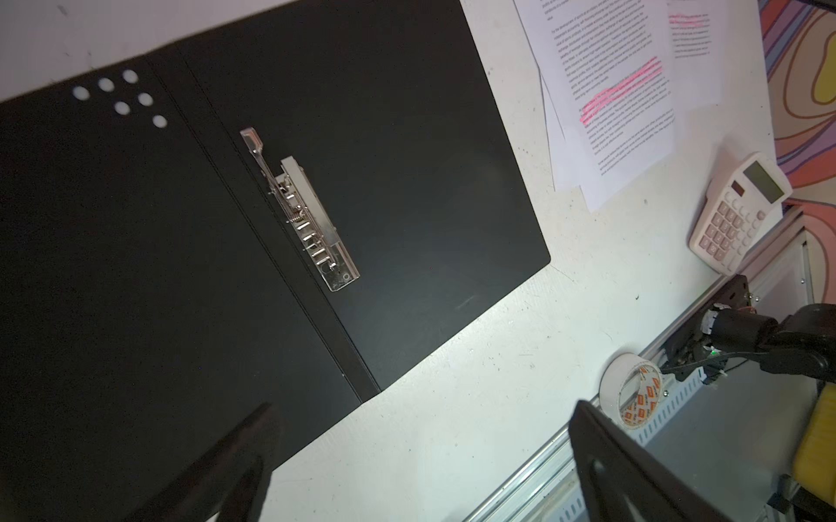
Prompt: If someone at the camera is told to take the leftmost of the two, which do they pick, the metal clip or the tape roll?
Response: The metal clip

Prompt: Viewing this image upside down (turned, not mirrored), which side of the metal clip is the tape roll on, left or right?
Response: Left

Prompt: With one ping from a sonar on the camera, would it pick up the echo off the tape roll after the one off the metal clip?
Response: Yes

